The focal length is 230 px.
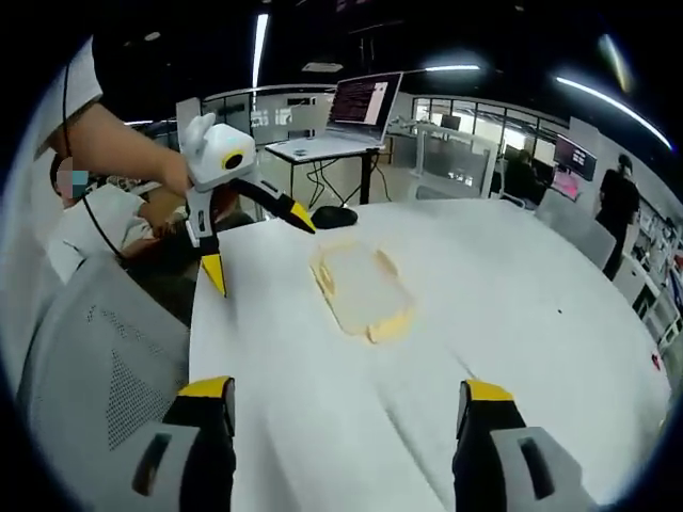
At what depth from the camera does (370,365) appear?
230 millimetres

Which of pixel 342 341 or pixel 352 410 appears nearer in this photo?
pixel 352 410

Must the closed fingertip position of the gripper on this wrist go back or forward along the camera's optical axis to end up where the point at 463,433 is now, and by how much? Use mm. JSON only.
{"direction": "back", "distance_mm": 64}

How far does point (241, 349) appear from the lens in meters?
0.236

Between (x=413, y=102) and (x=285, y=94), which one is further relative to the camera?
(x=413, y=102)

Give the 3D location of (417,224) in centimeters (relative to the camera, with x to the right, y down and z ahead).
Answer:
(17.6, -11.2, 50.2)

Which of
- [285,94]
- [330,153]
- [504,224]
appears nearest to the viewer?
[330,153]

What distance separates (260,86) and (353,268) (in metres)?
5.462

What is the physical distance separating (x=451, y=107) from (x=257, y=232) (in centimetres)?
543.8

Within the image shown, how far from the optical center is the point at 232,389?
9.6 centimetres

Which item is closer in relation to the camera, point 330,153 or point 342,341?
point 342,341

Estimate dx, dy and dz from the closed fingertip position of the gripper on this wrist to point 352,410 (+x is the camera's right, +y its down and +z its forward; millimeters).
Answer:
(-2, 79, 61)

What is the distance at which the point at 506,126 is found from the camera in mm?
2875

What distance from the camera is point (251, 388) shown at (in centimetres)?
19.9

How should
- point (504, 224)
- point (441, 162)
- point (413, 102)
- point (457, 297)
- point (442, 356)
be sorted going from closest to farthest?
point (442, 356)
point (457, 297)
point (504, 224)
point (441, 162)
point (413, 102)

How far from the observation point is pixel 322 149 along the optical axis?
1.726ft

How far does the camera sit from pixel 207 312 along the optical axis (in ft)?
0.909

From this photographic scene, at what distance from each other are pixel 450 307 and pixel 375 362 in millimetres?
145

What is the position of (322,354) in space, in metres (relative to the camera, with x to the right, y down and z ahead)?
(-0.023, 0.093, 0.240)

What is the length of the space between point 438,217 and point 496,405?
55.5 centimetres

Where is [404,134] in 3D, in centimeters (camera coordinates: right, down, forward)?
(133.4, -296.4, 407.0)

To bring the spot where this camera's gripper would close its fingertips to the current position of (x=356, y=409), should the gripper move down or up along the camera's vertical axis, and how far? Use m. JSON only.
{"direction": "down", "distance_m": 0.078}

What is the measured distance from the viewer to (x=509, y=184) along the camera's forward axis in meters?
1.683

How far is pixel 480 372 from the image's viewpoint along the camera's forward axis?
212mm

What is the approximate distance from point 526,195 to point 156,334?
261.6 centimetres

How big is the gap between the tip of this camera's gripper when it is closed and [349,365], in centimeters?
11.2

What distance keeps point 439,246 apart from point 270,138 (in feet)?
16.998
